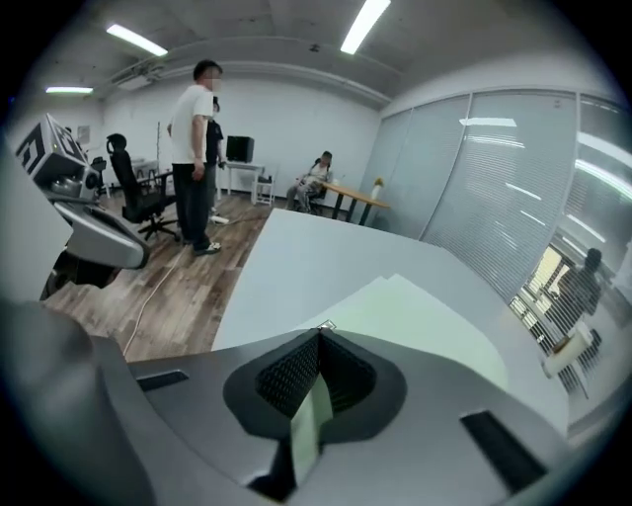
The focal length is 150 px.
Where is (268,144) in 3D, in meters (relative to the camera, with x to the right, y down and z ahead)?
(-1.088, -2.325, 2.635)

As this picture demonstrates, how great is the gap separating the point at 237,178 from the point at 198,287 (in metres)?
2.972

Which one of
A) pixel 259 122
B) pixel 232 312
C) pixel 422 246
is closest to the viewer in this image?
pixel 232 312

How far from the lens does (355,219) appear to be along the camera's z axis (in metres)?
3.105

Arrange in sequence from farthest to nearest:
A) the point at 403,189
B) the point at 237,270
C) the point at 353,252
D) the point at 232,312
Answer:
the point at 403,189, the point at 237,270, the point at 353,252, the point at 232,312

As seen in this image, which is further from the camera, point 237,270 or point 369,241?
point 237,270

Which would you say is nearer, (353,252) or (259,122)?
(353,252)

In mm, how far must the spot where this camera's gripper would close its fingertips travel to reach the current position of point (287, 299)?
136

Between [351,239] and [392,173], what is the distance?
2.298 meters

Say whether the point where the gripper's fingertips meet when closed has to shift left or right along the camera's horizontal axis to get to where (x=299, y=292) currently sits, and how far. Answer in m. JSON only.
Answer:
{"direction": "left", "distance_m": 0.028}

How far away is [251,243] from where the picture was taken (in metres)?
1.610

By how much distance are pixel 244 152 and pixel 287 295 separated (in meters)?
2.995

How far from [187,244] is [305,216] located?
1551mm

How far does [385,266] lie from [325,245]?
0.181 meters

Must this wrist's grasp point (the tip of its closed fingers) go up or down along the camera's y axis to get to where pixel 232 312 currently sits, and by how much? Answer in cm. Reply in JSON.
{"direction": "down", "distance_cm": 2.7}

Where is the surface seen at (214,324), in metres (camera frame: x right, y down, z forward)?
(-0.667, 0.438, 0.787)

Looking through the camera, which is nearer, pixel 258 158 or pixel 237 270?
pixel 237 270

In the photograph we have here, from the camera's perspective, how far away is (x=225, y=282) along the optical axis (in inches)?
42.70

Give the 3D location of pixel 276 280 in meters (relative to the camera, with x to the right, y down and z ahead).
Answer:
(-0.080, 0.045, 0.264)

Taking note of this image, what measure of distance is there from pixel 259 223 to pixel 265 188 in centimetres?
159.4

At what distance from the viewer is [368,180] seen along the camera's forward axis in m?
2.807

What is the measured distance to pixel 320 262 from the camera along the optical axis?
344 millimetres

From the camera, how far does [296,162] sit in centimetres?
287.5

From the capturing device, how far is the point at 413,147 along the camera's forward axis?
1.635 meters

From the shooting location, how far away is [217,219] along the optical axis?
1.783m

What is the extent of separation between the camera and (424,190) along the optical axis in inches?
59.02

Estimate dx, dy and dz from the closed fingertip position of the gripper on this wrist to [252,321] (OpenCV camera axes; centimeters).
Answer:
(-8.5, 3.7, 7.7)
